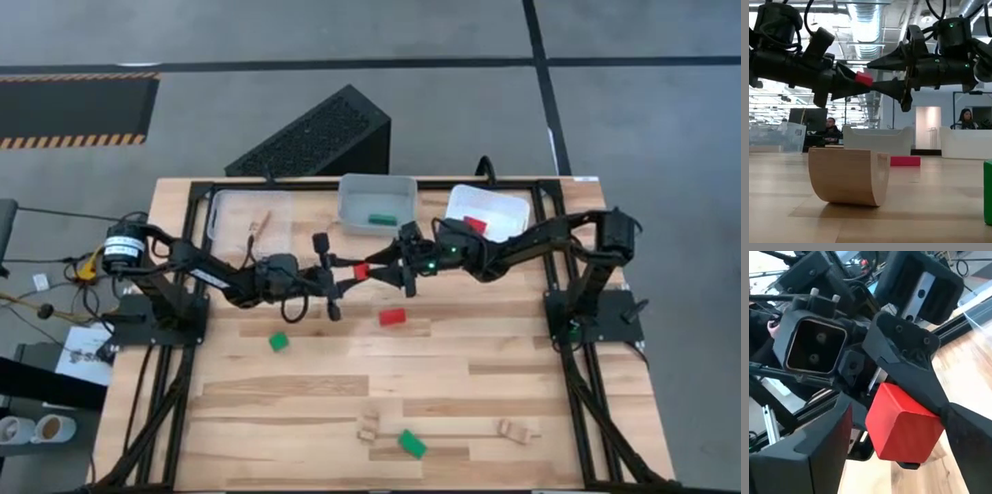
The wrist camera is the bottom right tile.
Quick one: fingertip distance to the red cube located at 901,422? 7 mm
